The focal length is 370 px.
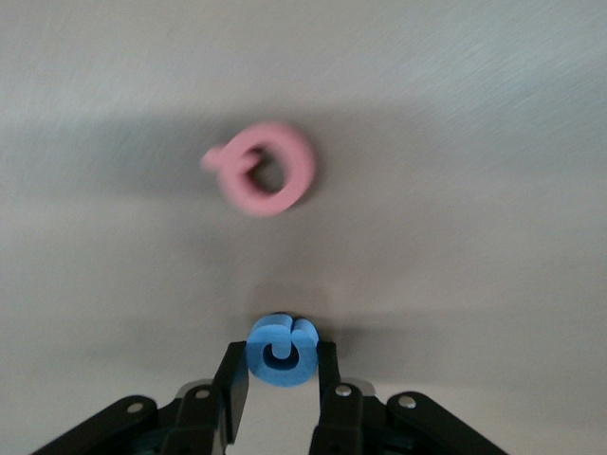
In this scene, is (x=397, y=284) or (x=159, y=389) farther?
(x=159, y=389)

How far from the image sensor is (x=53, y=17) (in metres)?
0.134

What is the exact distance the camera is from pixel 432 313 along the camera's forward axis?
148 mm

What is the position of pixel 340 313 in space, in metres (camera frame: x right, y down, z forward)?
(0.014, 0.035, 0.153)

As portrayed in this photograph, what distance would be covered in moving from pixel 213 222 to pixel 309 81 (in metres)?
0.066

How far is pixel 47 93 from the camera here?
0.466 feet

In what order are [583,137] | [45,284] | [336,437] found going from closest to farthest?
[336,437] < [583,137] < [45,284]

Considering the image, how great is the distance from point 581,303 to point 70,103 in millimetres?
212

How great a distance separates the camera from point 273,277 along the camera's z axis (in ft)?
0.500

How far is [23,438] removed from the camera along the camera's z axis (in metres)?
0.198

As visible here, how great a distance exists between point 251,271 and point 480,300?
3.63 inches

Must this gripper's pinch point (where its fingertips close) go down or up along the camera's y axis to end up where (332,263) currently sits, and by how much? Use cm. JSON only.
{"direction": "up", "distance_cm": 4.6}

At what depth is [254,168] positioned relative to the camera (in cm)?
14.0

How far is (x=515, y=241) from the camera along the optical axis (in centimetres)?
13.6

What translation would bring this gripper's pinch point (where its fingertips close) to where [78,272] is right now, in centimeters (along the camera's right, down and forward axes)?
(-9.2, -4.0, 0.0)

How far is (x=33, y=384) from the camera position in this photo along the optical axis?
18.6cm

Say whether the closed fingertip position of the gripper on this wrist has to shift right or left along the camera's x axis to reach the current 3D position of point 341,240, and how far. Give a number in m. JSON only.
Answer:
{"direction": "right", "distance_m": 0.025}

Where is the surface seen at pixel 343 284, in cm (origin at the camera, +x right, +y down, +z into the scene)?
(1.5, 2.3, 14.9)

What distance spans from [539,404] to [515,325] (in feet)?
0.128

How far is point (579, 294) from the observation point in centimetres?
13.8

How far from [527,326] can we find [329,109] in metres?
0.115

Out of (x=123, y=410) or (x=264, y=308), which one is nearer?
(x=123, y=410)

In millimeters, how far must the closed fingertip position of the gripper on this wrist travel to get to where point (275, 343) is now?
20

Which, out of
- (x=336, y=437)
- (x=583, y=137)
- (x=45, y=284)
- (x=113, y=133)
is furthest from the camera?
(x=45, y=284)

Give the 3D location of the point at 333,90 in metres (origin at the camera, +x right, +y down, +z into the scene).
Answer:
(0.010, -0.049, 0.129)

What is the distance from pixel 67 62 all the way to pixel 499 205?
17.0cm

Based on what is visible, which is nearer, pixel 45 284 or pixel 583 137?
pixel 583 137
